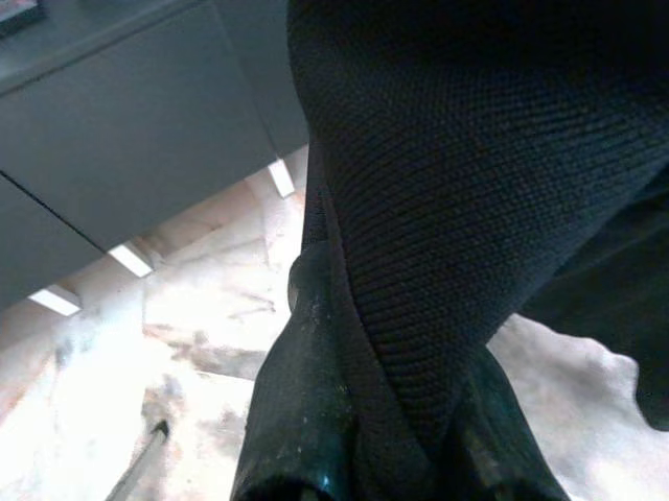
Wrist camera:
I need to know which is nearer the camera, pixel (x=255, y=197) or pixel (x=189, y=388).
Options: pixel (x=255, y=197) | pixel (x=189, y=388)
Answer: pixel (x=189, y=388)
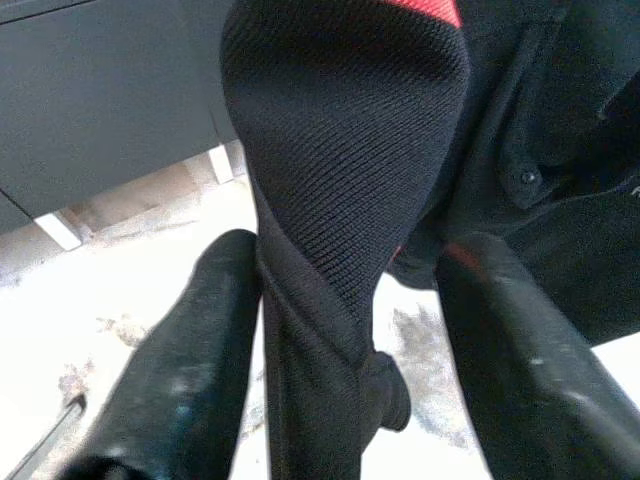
I need to know which is nearer the camera, pixel (x=21, y=249) or pixel (x=516, y=355).
Options: pixel (x=21, y=249) | pixel (x=516, y=355)
Answer: pixel (x=516, y=355)
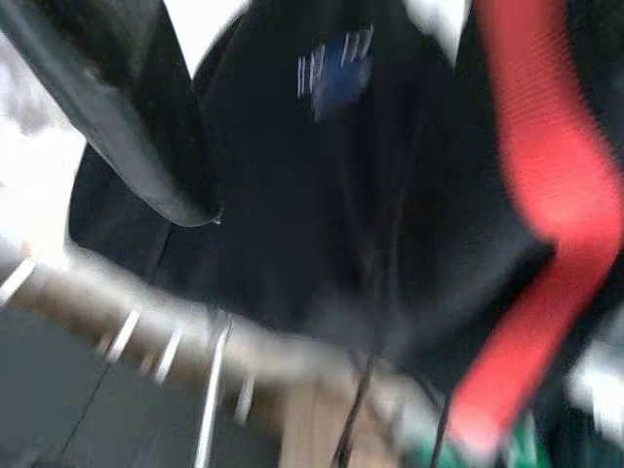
I need to know which is nearer the camera, pixel (x=144, y=190) or pixel (x=211, y=397).
Options: pixel (x=211, y=397) | pixel (x=144, y=190)
Answer: pixel (x=144, y=190)
